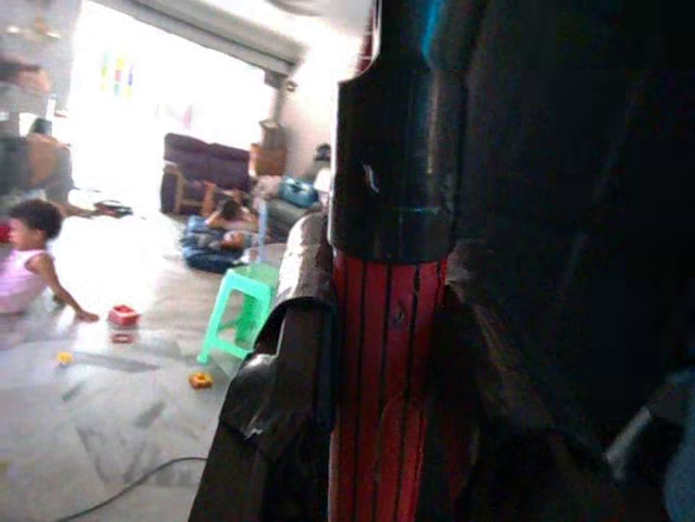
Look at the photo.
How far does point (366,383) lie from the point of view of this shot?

3.2 in

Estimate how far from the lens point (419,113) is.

2.6 in

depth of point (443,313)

3.1 in

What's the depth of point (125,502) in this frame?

43.2 in

